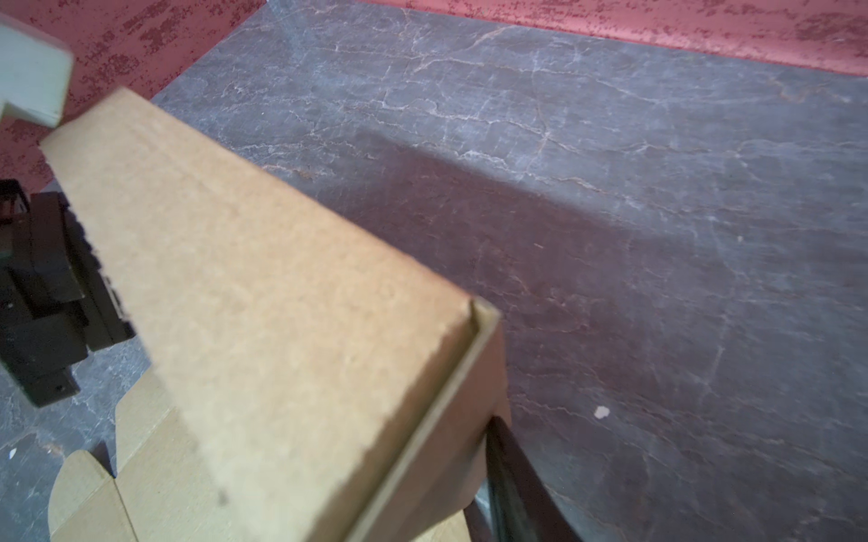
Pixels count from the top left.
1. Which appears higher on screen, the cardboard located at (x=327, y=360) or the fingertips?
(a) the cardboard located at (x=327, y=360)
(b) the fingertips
(a)
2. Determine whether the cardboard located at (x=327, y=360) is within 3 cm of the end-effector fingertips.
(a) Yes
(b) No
(b)
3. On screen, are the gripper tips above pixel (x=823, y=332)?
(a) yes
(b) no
(b)
